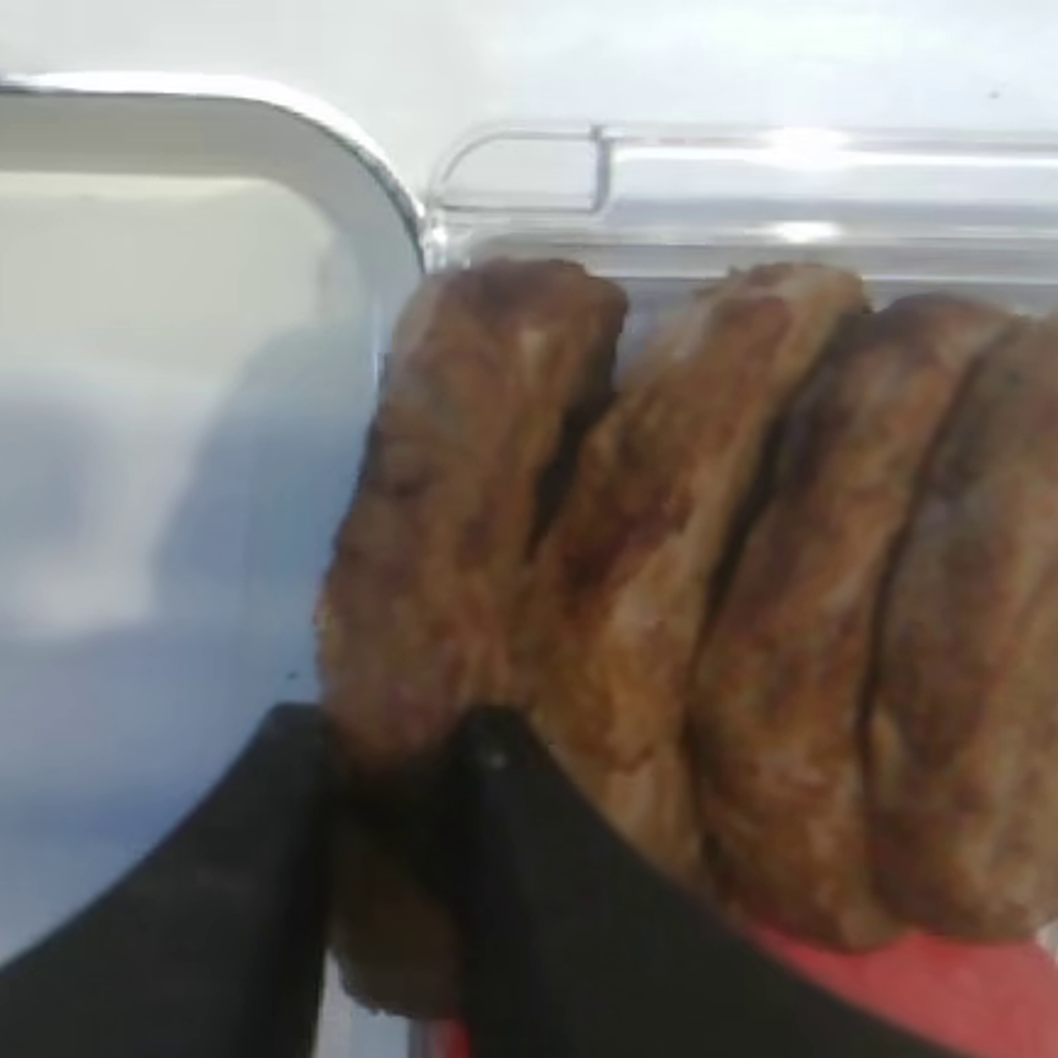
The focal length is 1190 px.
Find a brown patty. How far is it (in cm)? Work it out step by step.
Location: (787, 650)
Endpoints: (776, 925), (888, 308)
Size in pixels = √((888 − 776)² + (925 − 308)²) = 627 px
Physical size ≈ 8.0 cm
Depth = focal length × physical size ÷ size in pixels = 1190 × 8.0 ÷ 627 = 15.2 cm
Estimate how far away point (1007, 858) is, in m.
0.15
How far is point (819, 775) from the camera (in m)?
0.14
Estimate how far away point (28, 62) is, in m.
0.18
